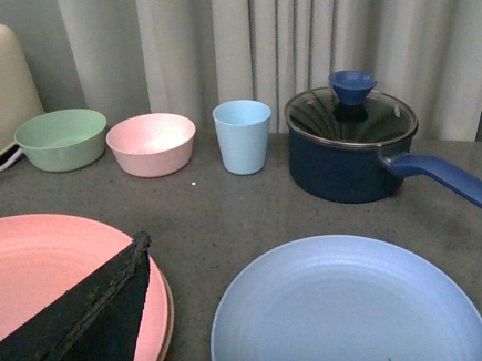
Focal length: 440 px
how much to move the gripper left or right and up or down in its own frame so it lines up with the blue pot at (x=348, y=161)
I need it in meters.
right by 0.057 m, down by 0.192 m
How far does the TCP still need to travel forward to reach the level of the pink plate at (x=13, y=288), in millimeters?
about 218 mm
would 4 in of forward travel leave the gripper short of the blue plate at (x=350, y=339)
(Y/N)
Y
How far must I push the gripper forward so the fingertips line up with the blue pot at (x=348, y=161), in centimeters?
about 36.3 cm
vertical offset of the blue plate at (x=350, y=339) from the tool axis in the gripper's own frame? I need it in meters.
down by 0.254 m
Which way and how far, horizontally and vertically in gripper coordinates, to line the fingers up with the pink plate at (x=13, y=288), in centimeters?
left by 27.0 cm, down by 24.7 cm
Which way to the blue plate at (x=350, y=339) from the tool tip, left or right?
right
